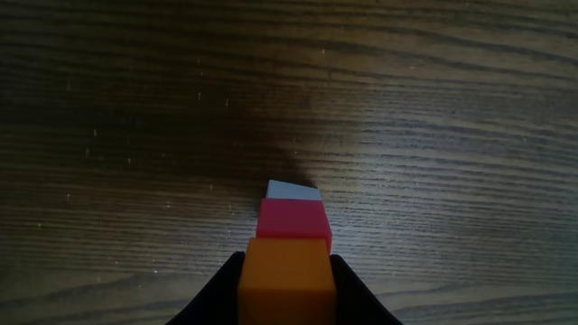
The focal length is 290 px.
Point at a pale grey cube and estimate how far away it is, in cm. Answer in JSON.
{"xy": [293, 190], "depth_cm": 14.5}
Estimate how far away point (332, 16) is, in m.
0.128
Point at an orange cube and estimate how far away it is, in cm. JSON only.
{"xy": [286, 291], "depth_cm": 7.4}
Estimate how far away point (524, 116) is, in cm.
14.1
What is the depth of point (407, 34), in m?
0.130
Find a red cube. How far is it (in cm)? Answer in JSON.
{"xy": [295, 219], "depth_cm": 10.9}
